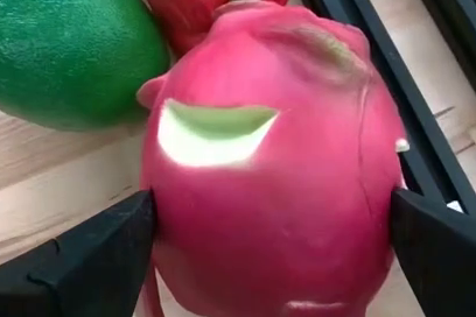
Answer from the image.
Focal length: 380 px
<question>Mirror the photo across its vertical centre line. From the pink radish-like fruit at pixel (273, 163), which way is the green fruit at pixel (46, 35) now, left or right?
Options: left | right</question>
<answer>right</answer>
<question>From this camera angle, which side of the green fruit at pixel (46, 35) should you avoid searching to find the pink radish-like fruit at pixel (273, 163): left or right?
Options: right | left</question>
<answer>left</answer>
